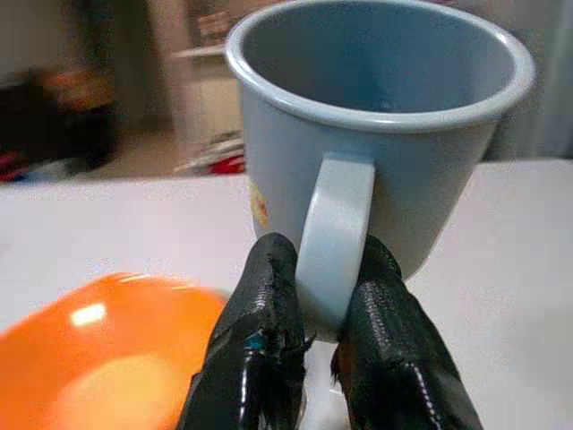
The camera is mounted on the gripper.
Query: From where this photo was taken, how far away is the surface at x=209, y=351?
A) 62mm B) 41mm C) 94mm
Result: A
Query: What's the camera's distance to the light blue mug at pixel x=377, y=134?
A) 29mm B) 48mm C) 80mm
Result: C
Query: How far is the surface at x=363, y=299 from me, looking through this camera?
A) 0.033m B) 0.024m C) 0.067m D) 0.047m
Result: C
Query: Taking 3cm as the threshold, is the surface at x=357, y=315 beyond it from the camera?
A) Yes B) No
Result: A
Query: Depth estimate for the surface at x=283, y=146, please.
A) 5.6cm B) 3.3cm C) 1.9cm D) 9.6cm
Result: D
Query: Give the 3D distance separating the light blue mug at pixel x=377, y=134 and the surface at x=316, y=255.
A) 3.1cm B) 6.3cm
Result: A
